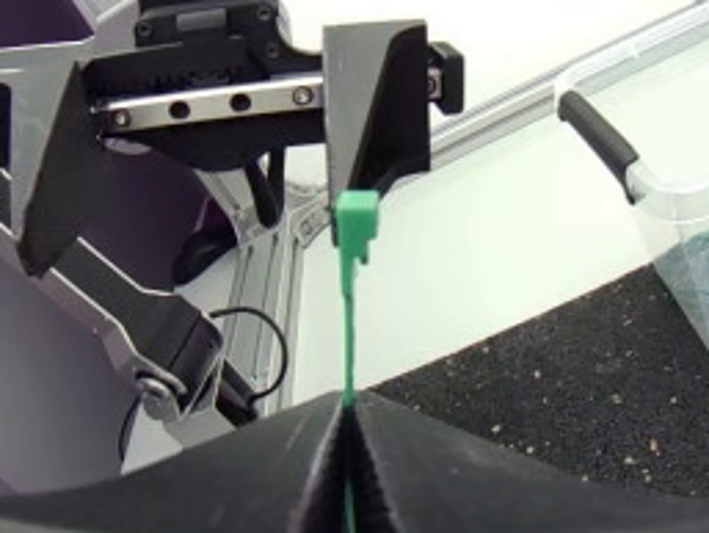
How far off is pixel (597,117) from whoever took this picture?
I'd say 13.1 in.
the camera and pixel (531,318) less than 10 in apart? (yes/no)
no
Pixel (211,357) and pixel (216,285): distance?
Best guess: 14.8 in.
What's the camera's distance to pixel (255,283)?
It's roughly 29.5 in from the lens.
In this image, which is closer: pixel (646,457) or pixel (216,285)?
Pixel (646,457), it seems.
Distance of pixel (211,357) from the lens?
I'd say 20.3 in.
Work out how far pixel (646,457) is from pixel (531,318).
Estimated: 6.8 in.
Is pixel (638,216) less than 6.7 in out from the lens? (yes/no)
no
